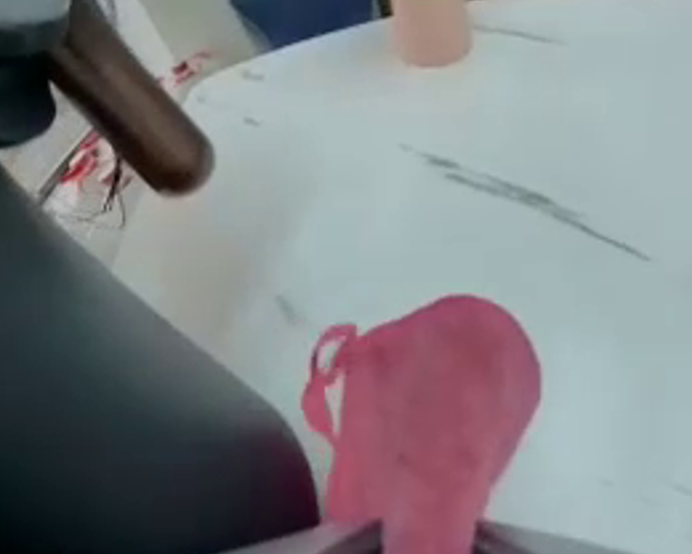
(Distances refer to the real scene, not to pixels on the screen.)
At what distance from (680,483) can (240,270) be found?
24.8 centimetres

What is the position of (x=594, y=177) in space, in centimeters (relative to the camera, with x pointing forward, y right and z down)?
(19.8, 13.7, -6.0)

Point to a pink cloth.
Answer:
(424, 446)

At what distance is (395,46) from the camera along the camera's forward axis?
1.126 ft

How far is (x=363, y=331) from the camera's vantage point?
0.19 meters

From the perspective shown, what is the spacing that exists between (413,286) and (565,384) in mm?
86

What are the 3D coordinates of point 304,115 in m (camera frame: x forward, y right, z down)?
(0.321, -0.035, -0.130)

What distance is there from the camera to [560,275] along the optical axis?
0.17m

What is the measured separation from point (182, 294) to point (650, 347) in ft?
0.85

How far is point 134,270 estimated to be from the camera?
0.29 meters

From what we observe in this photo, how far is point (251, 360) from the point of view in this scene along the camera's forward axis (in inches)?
8.13

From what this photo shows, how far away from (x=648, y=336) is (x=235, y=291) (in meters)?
0.22

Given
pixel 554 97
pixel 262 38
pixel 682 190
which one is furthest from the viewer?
pixel 262 38

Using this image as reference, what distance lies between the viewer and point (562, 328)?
15.8 centimetres

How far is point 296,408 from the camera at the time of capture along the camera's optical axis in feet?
0.60

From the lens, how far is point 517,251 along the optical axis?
7.39 inches

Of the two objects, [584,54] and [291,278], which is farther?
[584,54]

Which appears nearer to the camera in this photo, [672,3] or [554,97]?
[554,97]
